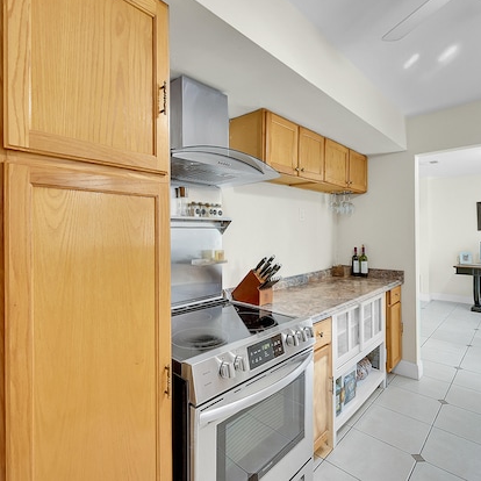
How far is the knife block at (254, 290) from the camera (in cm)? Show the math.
Edge pixels: (242, 278), (271, 303)
True size parallel to the image plane: about 25.2 cm
Apparent size = sqrt((271 - 242)^2 + (303 - 278)^2) = 38 px
Focal length: about 320 px
Distance from the camera = focal length * true size / apparent size = 320 * 25.2 / 38 = 212.2 cm
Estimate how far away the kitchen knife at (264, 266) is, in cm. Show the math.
Edge pixels: (274, 256), (256, 274)
True size parallel to the image plane: about 17.7 cm
Apparent size = sqrt((274 - 256)^2 + (274 - 256)^2) = 25 px
Distance from the camera = focal length * true size / apparent size = 320 * 17.7 / 25 = 226.6 cm
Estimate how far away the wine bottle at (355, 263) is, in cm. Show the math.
Edge pixels: (355, 247), (355, 276)
True size parallel to the image plane: about 30.2 cm
Apparent size = 276 - 247 = 29 px
Distance from the camera = focal length * true size / apparent size = 320 * 30.2 / 29 = 333.2 cm
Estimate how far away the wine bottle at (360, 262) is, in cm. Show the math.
Edge pixels: (362, 244), (362, 276)
True size parallel to the image plane: about 32.2 cm
Apparent size = 276 - 244 = 32 px
Distance from the camera = focal length * true size / apparent size = 320 * 32.2 / 32 = 322.0 cm
